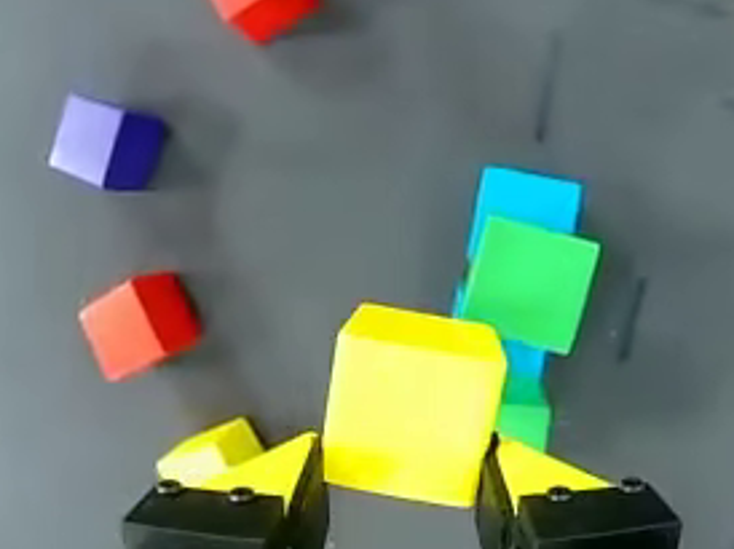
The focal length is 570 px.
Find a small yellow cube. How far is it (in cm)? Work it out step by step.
Position in the image: (411, 395)
Edge pixels: (329, 392), (496, 421)
Span in the image = √((496 − 329)² + (421 − 392)²) = 169 px
Real span ≈ 3.0 cm
Distance = focal length × real span / span in the image = 570 × 3.0 / 169 = 10.1 cm
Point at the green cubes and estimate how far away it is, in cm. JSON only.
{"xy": [531, 285], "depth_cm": 13.9}
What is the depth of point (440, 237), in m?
0.199
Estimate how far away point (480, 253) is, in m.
0.140
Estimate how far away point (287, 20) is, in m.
0.196
